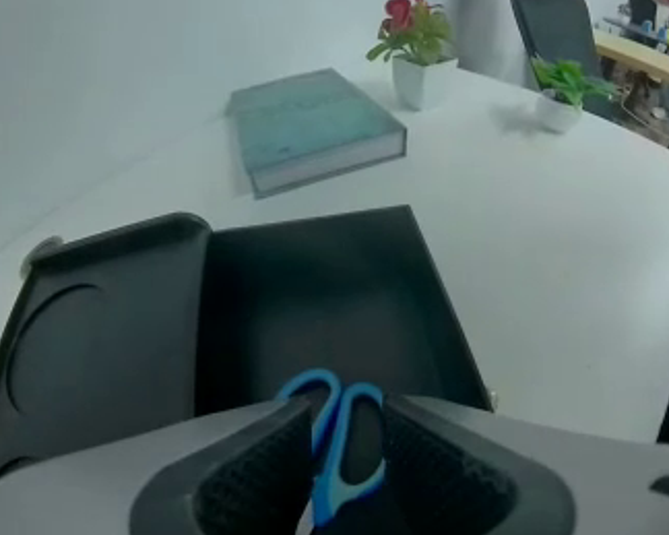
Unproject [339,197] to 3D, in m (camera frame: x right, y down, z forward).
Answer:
(0.005, -0.068, 0.296)

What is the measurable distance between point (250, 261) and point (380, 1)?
0.607 meters

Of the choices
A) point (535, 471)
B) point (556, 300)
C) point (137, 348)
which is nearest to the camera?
point (535, 471)

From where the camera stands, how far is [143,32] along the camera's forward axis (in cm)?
30.1

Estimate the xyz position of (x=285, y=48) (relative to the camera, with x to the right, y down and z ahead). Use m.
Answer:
(-0.083, -0.359, 0.443)

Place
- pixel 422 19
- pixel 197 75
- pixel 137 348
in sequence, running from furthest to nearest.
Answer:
1. pixel 197 75
2. pixel 422 19
3. pixel 137 348

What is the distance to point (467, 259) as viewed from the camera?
23.3cm

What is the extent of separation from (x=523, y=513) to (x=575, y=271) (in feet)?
0.774

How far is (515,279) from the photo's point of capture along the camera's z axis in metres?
0.216

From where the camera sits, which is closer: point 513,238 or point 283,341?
point 283,341

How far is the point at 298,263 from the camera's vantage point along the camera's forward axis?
210 mm

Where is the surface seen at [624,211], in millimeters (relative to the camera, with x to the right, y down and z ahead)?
(295, -53, 242)

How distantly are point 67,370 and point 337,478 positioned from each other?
0.150 m

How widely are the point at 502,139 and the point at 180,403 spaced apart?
1.330ft

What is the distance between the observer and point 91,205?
0.346 metres

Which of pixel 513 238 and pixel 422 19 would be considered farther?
pixel 422 19

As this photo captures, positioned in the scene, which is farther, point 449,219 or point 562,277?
point 449,219

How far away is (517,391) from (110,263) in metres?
0.264

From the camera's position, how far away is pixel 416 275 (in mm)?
196

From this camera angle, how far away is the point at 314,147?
0.962ft

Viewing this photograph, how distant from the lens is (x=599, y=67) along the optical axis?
648 mm

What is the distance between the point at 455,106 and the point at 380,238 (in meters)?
0.321

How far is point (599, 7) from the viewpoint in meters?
1.300
